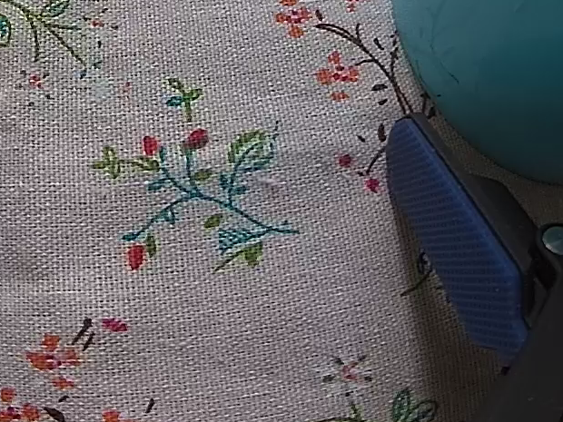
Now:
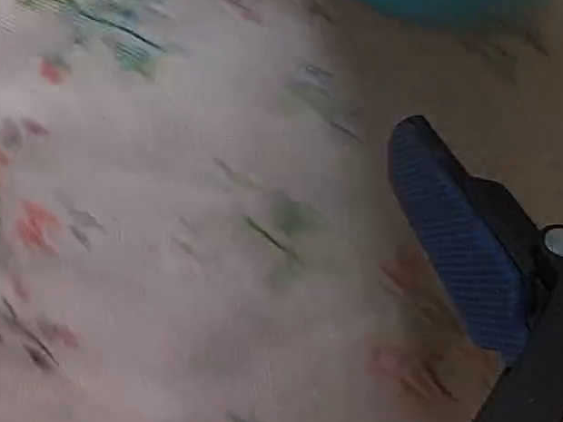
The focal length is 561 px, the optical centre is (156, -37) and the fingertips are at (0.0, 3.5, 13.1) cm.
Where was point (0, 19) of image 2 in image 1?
[68, 187]
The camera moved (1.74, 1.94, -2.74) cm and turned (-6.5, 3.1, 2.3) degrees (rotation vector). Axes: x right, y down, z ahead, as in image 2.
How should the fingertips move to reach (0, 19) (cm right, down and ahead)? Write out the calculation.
In image 1: (68, 187)
Lens distortion: too large to triangulate
Depth ~ 13.7 cm
Right of the camera = (x - centre x) * depth / focal length = (0 - 156) * 13.7 / 561 = -3.8 cm
Down from the camera = (y - centre y) * depth / focal length = (19 - (-37)) * 13.7 / 561 = 1.4 cm
From the fingertips = (right, down, depth) - fingertips = (-3.8, 1.4, 13.7) - (0.0, 3.5, 13.1) = (-3.8, -2.1, 0.6) cm
Would closing now pinch that exact spot? maybe
